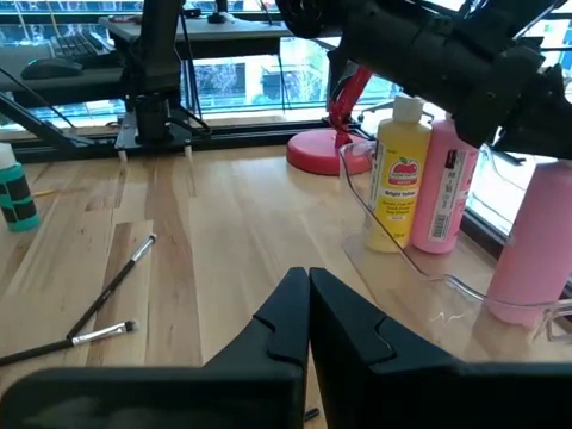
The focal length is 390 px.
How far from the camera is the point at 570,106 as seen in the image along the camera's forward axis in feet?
0.809

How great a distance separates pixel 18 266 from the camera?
387 millimetres

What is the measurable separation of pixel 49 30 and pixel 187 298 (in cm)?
339.3

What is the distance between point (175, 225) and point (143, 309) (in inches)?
5.56

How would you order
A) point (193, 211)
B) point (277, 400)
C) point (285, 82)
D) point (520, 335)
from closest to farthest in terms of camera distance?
1. point (277, 400)
2. point (520, 335)
3. point (193, 211)
4. point (285, 82)

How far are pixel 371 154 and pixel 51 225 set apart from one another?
0.454 m

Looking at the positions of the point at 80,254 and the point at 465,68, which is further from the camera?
the point at 80,254

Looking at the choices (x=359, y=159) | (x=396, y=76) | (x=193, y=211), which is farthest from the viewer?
(x=359, y=159)

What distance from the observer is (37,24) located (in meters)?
2.837

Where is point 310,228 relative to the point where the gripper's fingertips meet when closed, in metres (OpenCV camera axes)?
(0.021, -0.002, 0.356)

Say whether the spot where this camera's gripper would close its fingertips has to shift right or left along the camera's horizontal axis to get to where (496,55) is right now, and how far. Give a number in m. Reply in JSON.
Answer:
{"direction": "right", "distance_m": 0.133}

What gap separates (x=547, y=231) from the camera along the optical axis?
0.284 meters

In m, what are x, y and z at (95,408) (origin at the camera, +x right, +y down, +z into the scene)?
(-0.017, 0.018, 0.034)

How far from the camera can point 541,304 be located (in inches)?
12.29

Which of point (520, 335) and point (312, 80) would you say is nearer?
point (520, 335)

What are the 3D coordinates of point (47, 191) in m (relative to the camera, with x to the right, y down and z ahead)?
(-0.337, -0.033, 0.531)

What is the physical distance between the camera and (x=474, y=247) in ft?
1.440

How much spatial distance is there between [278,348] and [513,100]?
0.251 meters

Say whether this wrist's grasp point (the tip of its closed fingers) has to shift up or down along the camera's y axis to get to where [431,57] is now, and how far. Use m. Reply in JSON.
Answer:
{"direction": "up", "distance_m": 0.129}

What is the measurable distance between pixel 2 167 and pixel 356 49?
15.18 inches

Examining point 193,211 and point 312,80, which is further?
point 312,80

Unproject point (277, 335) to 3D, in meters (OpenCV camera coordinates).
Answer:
(-0.002, 0.020, 0.065)

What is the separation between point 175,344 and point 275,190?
0.291 m

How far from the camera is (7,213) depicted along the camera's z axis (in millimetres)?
431

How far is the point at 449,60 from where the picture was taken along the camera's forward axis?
26.9 centimetres

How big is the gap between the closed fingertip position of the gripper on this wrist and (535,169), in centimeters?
25.7

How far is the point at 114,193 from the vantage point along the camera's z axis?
529mm
